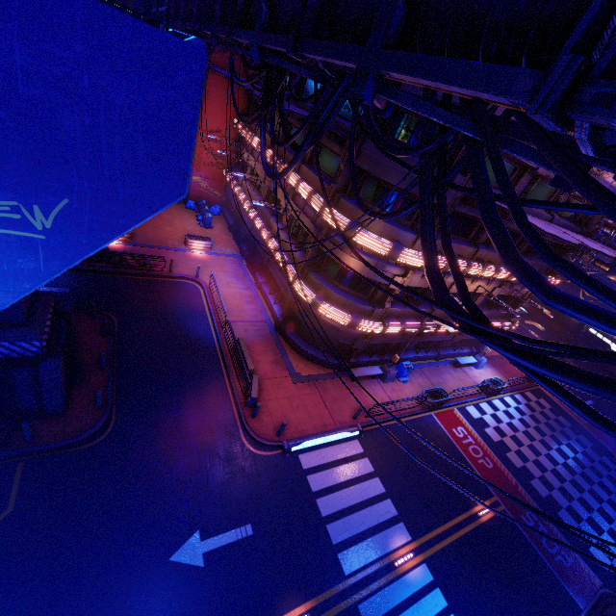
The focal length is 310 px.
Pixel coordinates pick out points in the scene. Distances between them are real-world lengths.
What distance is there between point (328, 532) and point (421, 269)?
42.3ft

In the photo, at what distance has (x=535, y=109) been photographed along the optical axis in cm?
217

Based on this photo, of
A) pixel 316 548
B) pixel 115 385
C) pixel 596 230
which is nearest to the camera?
pixel 316 548

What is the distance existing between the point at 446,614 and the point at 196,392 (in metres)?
13.9

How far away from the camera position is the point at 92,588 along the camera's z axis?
364 inches

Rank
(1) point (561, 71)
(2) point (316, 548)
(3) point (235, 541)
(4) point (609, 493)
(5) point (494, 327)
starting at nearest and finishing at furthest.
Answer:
(1) point (561, 71), (5) point (494, 327), (3) point (235, 541), (2) point (316, 548), (4) point (609, 493)

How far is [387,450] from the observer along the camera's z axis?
56.3ft

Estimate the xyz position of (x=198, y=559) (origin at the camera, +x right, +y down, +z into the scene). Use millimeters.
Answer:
(-3769, 8683, 10625)

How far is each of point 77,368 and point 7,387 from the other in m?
2.90

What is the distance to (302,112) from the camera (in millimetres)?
15398

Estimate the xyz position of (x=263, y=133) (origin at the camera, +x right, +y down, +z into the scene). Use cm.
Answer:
(-137, -533, 940)

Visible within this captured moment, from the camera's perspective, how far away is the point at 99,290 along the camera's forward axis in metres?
18.9

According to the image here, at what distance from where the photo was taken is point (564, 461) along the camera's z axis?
867 inches

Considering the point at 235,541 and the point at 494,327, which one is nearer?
the point at 494,327

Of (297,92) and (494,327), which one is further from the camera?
(297,92)

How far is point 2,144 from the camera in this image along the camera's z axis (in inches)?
204

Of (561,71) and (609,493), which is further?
(609,493)

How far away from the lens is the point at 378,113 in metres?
6.33

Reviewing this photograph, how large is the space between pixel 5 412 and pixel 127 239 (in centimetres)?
1548

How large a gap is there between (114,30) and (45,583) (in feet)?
45.5

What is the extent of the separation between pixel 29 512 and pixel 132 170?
11.6 m

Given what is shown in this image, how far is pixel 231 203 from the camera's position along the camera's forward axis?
1265 inches

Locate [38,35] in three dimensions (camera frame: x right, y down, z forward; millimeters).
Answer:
(-4016, -4059, 4582)
